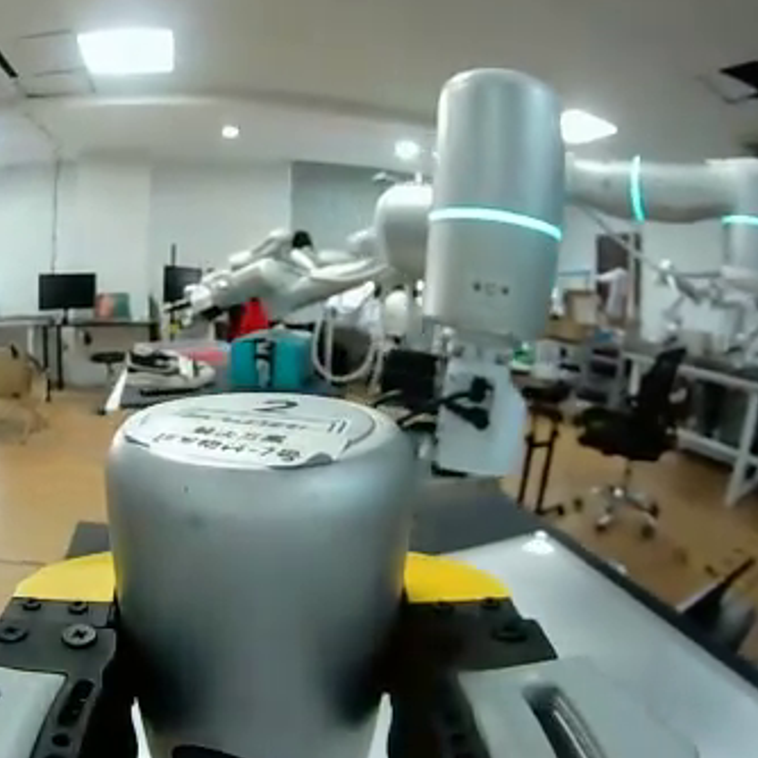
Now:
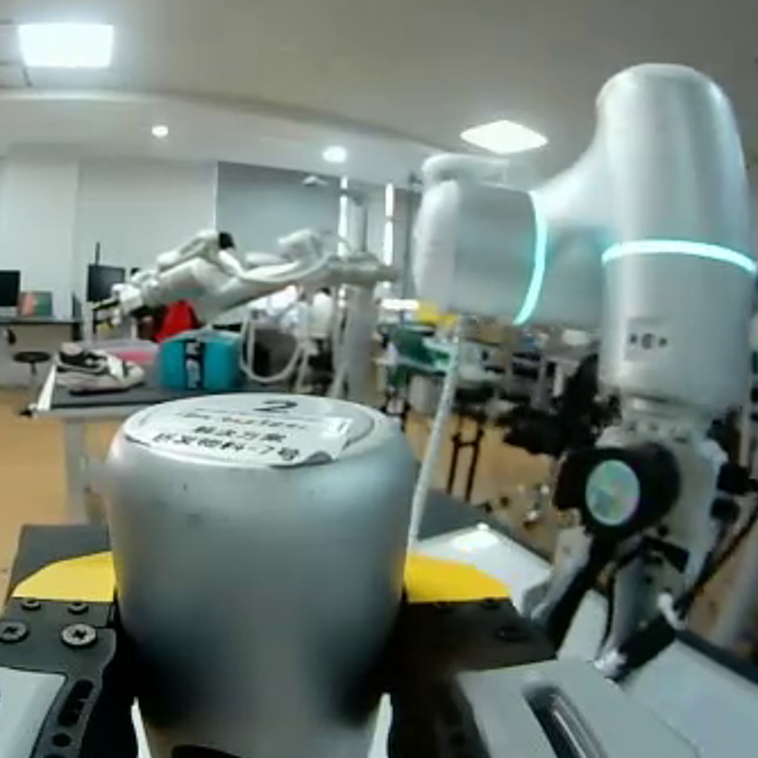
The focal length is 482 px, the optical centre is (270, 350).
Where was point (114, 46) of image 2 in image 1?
[175, 51]
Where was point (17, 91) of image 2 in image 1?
[82, 98]
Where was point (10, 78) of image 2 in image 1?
[74, 85]
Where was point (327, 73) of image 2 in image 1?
[392, 68]
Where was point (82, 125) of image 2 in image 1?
[151, 129]
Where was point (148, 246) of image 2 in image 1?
[223, 246]
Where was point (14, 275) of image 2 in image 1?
[90, 278]
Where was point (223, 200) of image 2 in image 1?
[298, 199]
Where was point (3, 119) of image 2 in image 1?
[71, 125]
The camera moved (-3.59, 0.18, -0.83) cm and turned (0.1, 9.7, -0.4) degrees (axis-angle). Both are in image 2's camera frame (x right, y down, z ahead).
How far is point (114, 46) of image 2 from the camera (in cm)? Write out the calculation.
In image 1: (175, 51)
Lens distortion: too large to triangulate
Depth by eye ≈ 253.5 cm
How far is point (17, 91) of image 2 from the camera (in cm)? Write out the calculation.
In image 1: (82, 98)
Lens distortion: too large to triangulate
Depth by eye ≈ 291.6 cm
